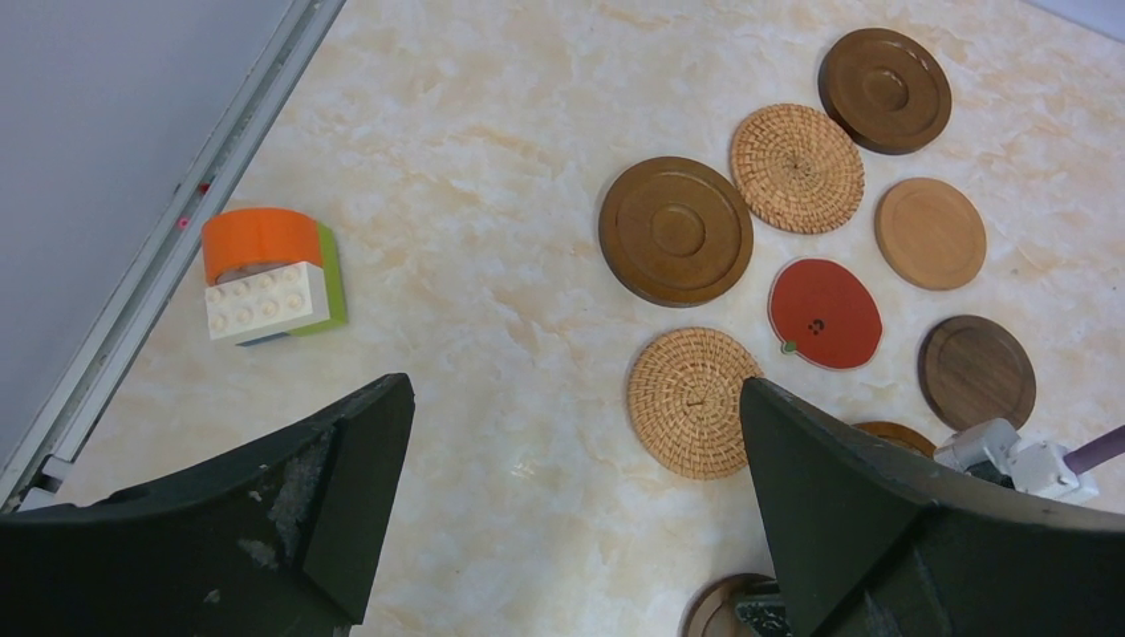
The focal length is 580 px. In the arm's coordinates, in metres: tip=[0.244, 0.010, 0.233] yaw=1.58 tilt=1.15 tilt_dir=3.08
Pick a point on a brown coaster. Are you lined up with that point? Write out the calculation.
Brown coaster: at (673, 224)
Going straight down, the gripper lands at: (521, 445)
Error right in the picture ~ 0.102 m
Error up in the picture ~ 0.151 m
Picture right, in the arm's axes = (cos(yaw), sin(yaw)) = (cos(1.58), sin(1.58)) = (-0.009, 1.000)
Picture up, in the arm's axes = (-sin(yaw), cos(yaw)) = (-1.000, -0.009)
Move = error right * picture right + error up * picture up = 0.102 * (-0.009, 1.000) + 0.151 * (-1.000, -0.009) = (-0.152, 0.101) m
Goal = tip + move = (0.244, 0.010) + (-0.152, 0.101) = (0.092, 0.111) m
Length of the move = sqrt((-0.152)**2 + 0.101**2) = 0.182 m
Lined up (within 0.02 m)? 0.182 >= 0.02, so no
